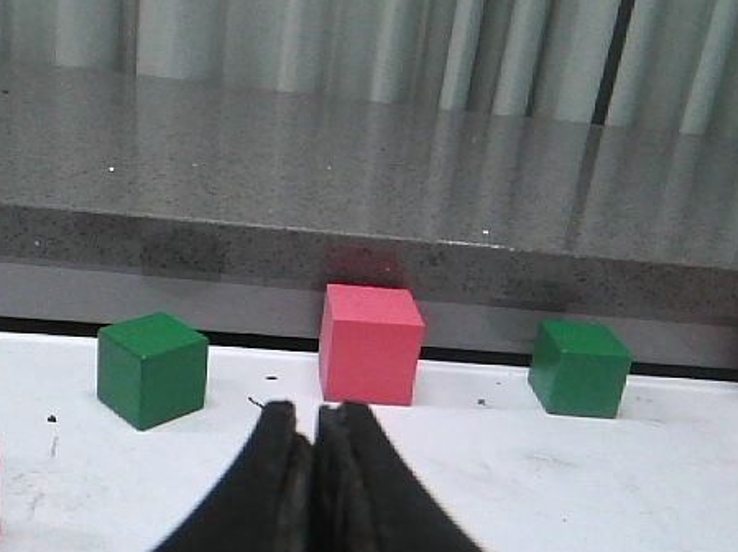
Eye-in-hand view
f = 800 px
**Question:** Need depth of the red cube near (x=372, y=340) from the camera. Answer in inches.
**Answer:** I'd say 20.4 in.

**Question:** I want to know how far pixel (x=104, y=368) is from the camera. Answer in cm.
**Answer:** Pixel (x=104, y=368) sits about 48.1 cm away.

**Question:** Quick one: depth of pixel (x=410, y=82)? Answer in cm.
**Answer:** 118.4 cm.

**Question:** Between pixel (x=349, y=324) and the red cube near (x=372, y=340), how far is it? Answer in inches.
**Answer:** Around 0.8 in.

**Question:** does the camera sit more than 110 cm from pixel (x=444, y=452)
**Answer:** nope

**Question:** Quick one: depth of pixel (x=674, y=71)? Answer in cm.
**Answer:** About 123.2 cm.

